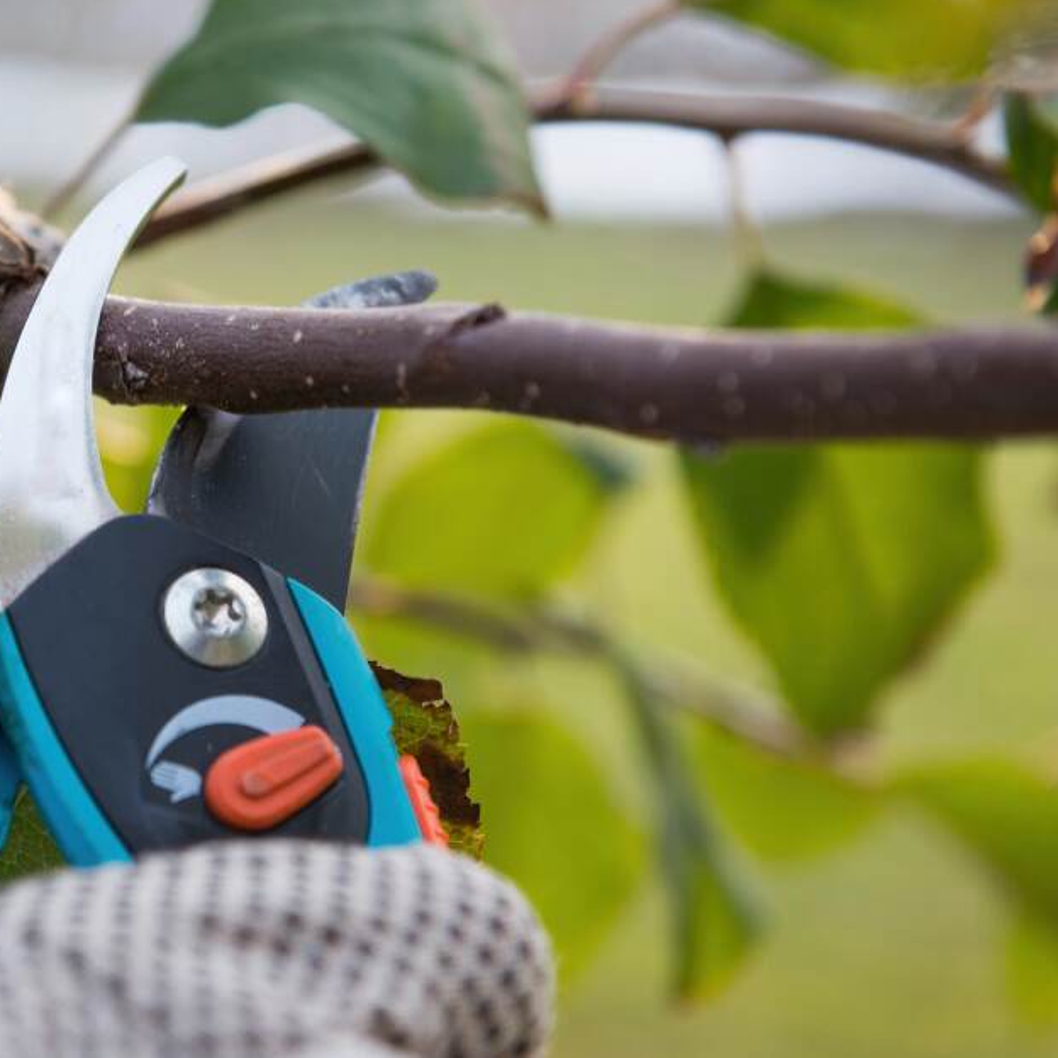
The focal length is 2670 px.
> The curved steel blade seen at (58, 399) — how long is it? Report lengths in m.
0.059 metres
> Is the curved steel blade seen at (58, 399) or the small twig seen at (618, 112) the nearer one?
the curved steel blade
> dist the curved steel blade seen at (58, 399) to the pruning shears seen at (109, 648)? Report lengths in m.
0.035 metres
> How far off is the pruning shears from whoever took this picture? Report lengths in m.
0.336 metres
